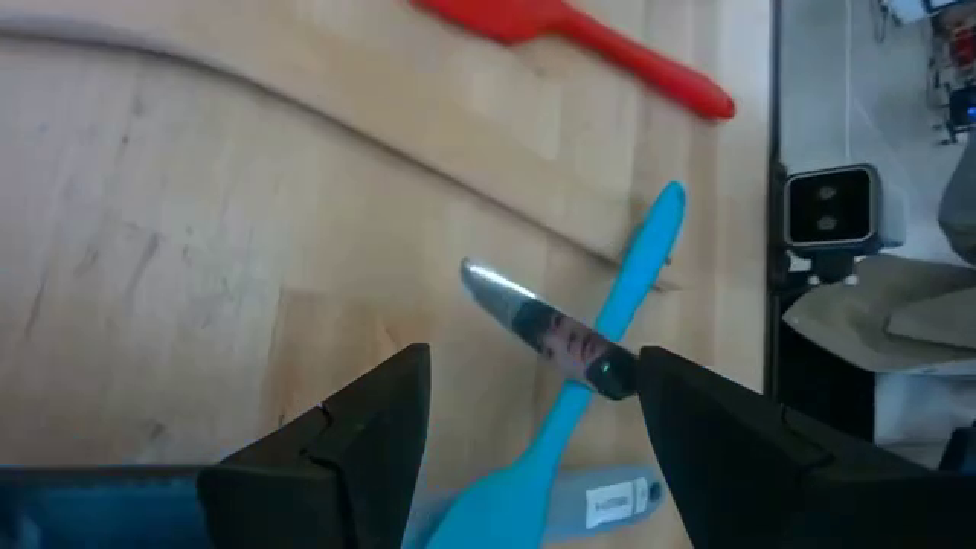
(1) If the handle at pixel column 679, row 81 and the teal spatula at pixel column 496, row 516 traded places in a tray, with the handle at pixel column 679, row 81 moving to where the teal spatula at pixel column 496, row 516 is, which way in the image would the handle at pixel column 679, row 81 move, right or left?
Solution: left
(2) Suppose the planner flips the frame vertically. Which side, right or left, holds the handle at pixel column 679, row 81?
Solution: right
